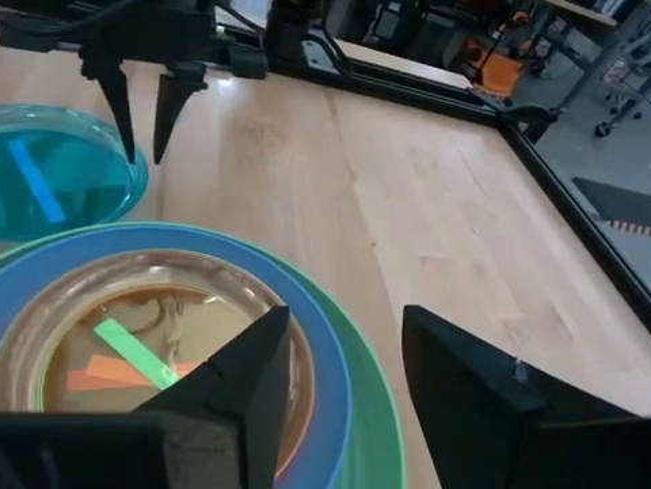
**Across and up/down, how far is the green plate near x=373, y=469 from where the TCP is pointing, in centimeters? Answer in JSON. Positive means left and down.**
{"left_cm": -2.7, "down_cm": 13.0}

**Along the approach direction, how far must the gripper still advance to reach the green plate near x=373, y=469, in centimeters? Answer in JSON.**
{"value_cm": 7.4}

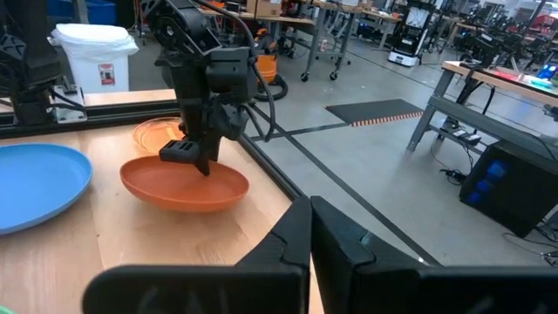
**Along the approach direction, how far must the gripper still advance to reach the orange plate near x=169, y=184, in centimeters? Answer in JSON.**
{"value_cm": 31.7}

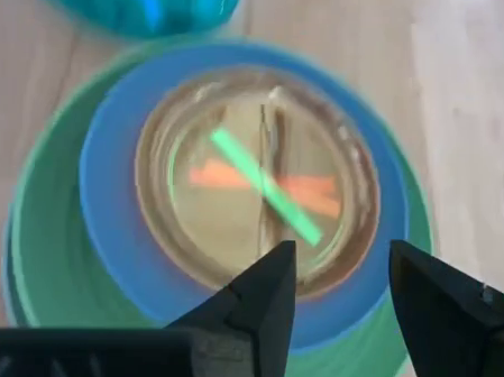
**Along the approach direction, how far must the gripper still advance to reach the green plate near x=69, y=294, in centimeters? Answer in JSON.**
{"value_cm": 4.2}

